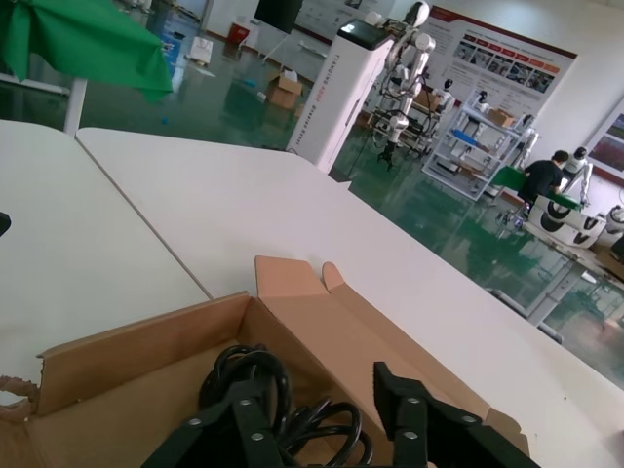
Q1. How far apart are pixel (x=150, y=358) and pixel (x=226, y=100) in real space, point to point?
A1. about 508.1 cm

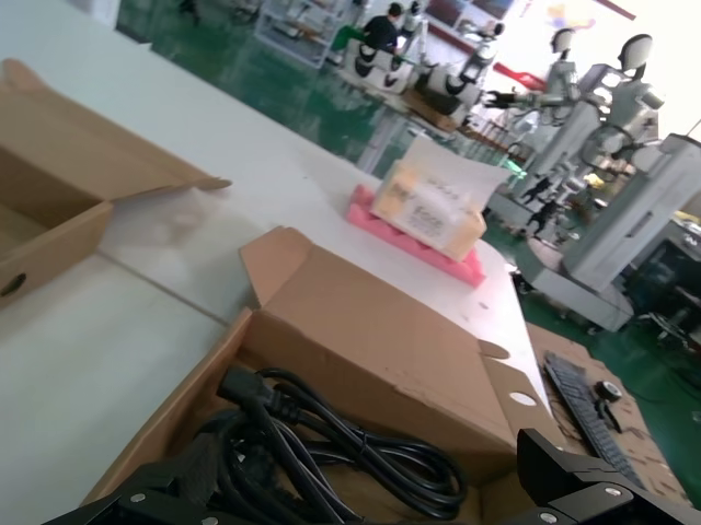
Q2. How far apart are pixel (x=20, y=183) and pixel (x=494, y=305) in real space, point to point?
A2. about 57.5 cm

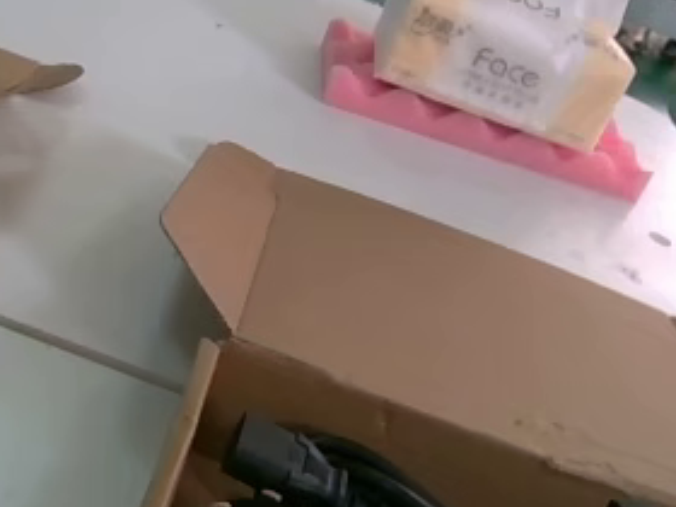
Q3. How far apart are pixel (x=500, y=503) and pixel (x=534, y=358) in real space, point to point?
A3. about 8.3 cm

